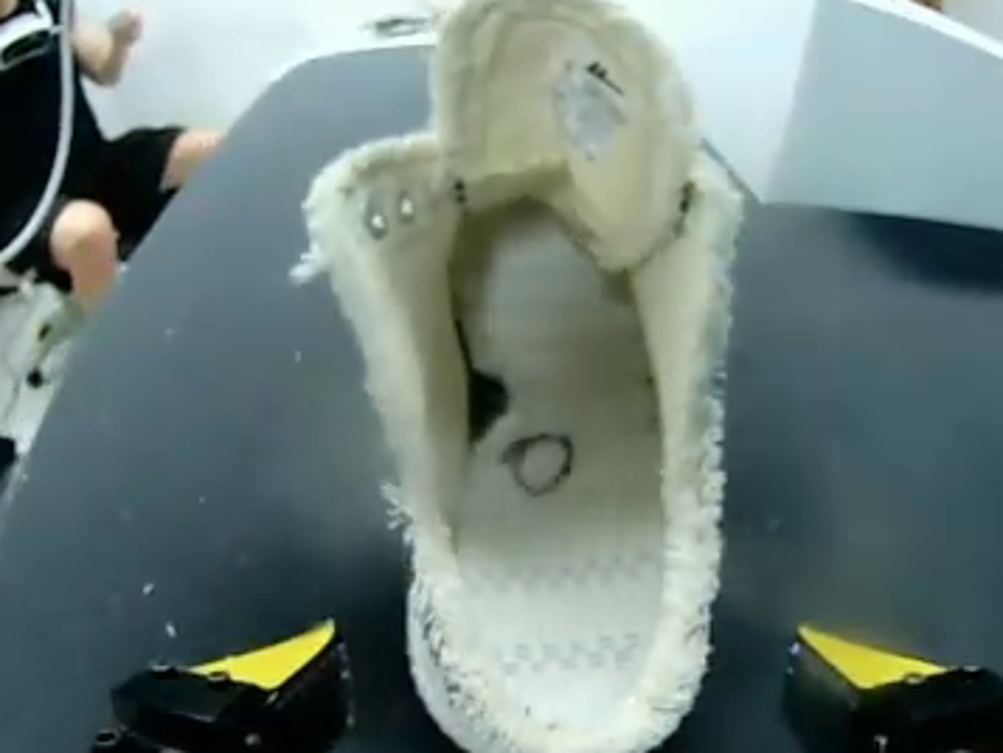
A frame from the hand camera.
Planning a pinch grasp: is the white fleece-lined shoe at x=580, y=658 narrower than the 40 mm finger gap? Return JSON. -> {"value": false}
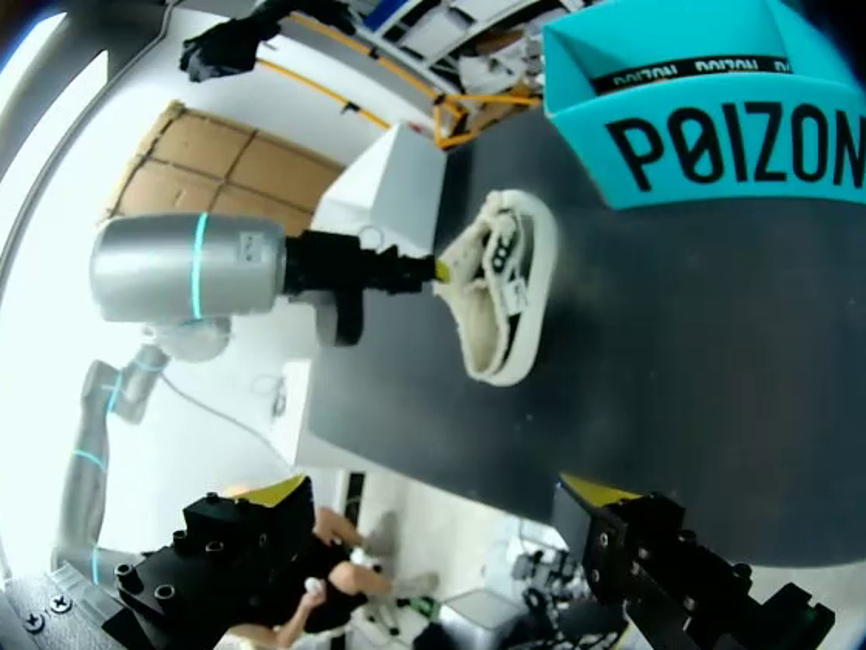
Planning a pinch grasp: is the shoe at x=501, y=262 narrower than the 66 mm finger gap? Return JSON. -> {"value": false}
